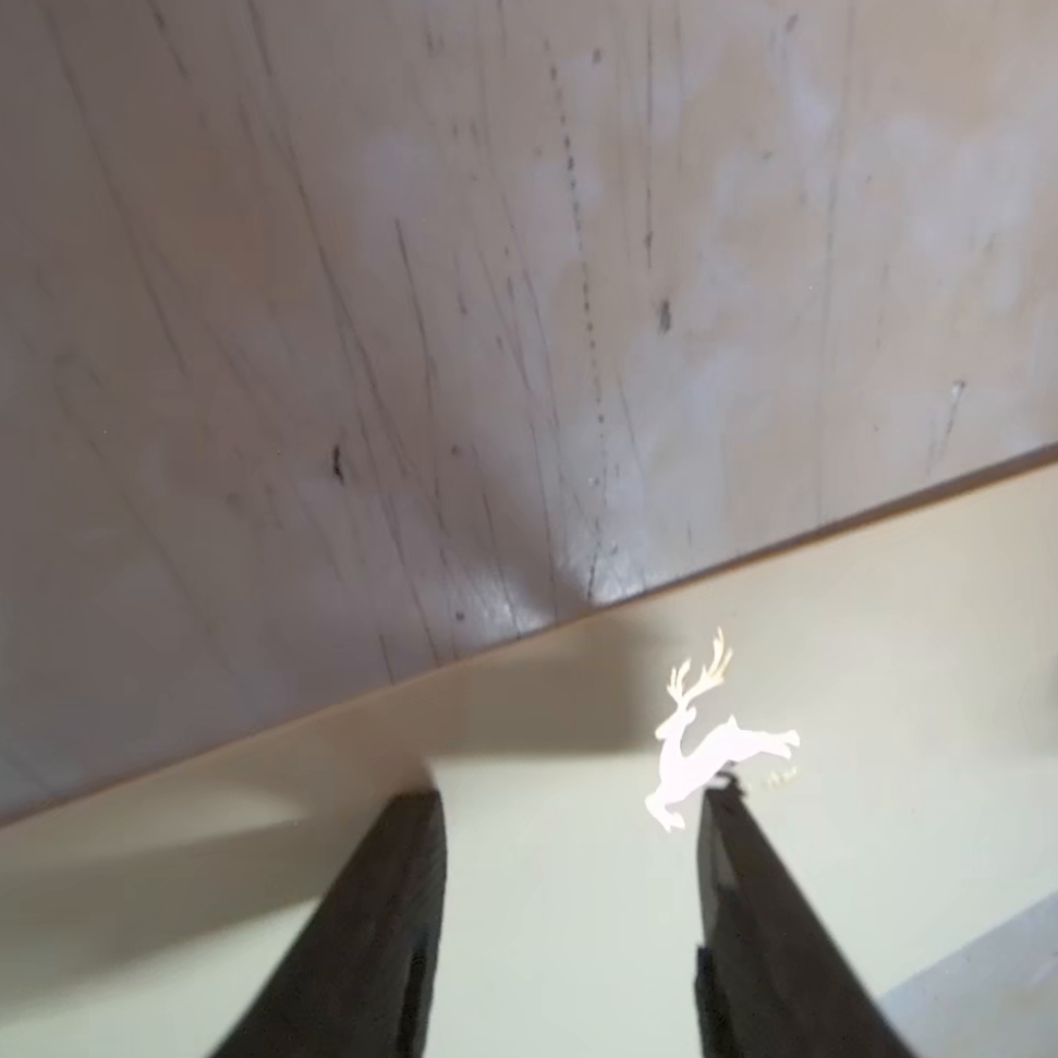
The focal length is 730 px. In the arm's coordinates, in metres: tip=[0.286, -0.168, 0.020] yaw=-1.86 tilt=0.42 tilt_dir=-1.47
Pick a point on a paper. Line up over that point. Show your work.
Paper: pixel (855, 660)
Where the gripper would land: (525, 782)
Gap right in the picture ~ 0.058 m
Gap up in the picture ~ 0.005 m
Picture right, in the arm's axes = (cos(yaw), sin(yaw)) = (cos(-1.86), sin(-1.86)) = (-0.285, -0.958)
Picture up, in the arm's axes = (-sin(yaw), cos(yaw)) = (0.958, -0.285)
Move = gap right * picture right + gap up * picture up = 0.058 * (-0.285, -0.958) + 0.005 * (0.958, -0.285) = (-0.012, -0.057) m
Goal = tip + move = (0.286, -0.168) + (-0.012, -0.057) = (0.274, -0.225) m
Length of the move = sqrt((-0.012)**2 + (-0.057)**2) = 0.058 m
Lined up already (within 0.02 m)? 0.058 >= 0.02, so no
